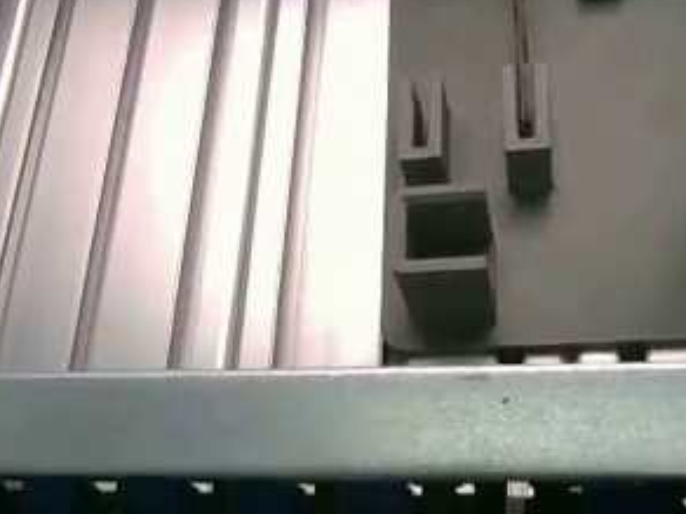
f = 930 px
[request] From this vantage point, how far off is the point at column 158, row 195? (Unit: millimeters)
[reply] Estimated at 385 mm.
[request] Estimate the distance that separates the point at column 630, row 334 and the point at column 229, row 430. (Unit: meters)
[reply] Roughly 0.206 m in a straight line.
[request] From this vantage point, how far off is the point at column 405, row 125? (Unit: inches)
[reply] Depth: 13.5 in.
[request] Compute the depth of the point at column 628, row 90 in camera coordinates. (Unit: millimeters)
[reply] Roughly 357 mm.
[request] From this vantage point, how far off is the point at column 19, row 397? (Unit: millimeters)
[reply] The depth is 150 mm.
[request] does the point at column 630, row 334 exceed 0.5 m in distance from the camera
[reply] No.
